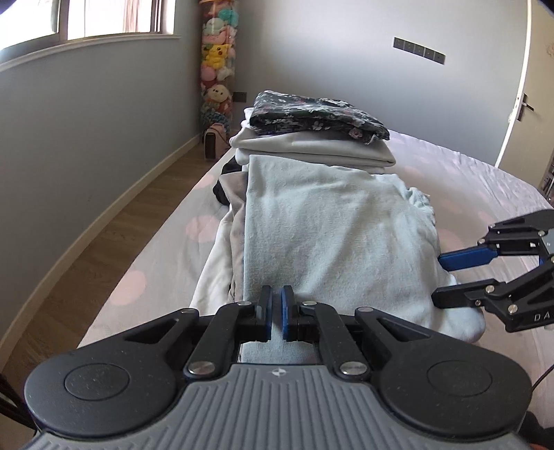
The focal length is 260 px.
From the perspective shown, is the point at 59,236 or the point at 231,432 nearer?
the point at 231,432

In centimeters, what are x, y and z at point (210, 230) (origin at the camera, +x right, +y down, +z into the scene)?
(-11.7, -0.1, 43.5)

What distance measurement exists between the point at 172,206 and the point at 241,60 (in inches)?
53.18

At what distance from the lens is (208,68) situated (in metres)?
1.61

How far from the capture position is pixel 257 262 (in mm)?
152

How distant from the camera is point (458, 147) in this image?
1.71m

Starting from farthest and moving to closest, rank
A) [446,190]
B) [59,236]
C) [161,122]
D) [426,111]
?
[426,111] > [161,122] > [59,236] > [446,190]

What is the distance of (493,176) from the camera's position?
929 millimetres

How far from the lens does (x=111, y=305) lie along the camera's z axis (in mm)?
278

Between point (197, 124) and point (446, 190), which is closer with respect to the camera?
point (446, 190)

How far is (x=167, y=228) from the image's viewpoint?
430mm

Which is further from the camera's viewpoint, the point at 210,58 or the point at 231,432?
the point at 210,58

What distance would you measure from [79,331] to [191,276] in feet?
2.39

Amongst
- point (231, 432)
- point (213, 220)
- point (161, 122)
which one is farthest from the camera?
point (161, 122)

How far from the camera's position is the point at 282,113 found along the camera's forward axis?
1.282ft

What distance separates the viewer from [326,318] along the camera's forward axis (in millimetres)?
89

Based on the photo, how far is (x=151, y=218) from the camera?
119.0cm

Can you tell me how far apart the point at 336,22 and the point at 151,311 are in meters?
2.08

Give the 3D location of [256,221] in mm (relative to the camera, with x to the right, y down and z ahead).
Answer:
(-15, -6, 170)

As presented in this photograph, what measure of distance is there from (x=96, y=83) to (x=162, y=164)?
0.78 metres

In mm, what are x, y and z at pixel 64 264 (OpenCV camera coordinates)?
(-948, 149, 846)

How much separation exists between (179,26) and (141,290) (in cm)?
178.1

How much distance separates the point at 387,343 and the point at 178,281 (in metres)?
0.32
